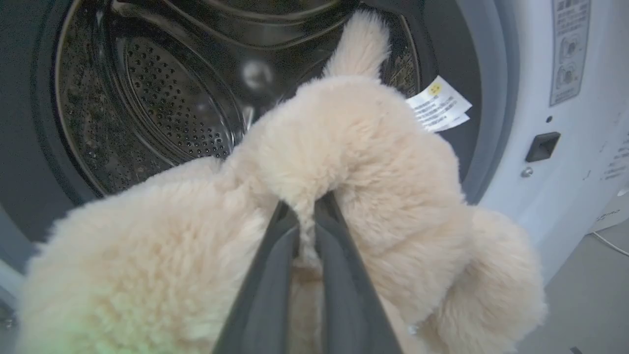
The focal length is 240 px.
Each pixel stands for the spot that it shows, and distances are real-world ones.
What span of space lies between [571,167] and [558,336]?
0.526 meters

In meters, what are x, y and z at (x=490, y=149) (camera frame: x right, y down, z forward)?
(0.123, -0.015, 0.160)

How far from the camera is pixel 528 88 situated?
5.67 inches

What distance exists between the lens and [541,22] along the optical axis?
123 millimetres

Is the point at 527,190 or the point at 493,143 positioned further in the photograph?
the point at 527,190

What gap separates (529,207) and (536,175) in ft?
0.125

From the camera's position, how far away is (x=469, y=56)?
14.4 cm

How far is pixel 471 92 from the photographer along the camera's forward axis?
0.513 ft

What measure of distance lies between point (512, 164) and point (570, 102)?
0.178ft

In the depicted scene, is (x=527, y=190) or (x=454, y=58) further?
(x=527, y=190)

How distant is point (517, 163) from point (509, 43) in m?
0.097

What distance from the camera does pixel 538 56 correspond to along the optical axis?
0.437 feet

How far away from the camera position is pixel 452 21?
13.9cm

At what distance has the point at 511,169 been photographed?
17.9cm

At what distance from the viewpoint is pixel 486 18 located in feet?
0.384

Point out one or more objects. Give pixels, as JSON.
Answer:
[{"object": "shiny steel drum", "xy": [162, 99]}, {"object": "white tag", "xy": [437, 103]}, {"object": "plush toy", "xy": [344, 162]}]

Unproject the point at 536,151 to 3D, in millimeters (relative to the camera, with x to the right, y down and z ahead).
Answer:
(168, -15, 172)
